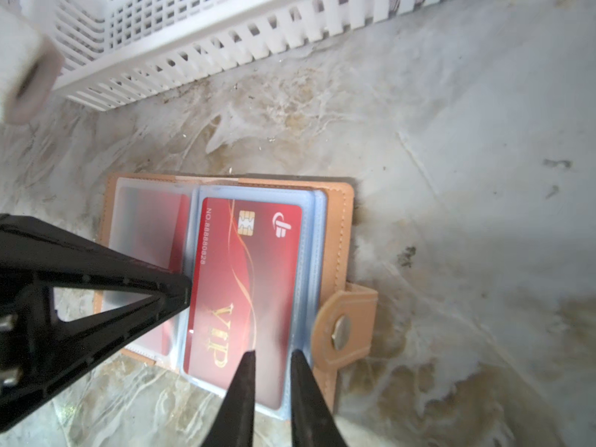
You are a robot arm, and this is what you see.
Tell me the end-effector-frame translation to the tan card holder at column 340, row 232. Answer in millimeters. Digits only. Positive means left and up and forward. -28, 36, 34
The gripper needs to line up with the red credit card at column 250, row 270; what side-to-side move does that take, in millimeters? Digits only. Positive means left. 12
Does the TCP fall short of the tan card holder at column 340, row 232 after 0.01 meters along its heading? Yes.
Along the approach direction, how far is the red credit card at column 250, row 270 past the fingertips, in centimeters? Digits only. 3.3
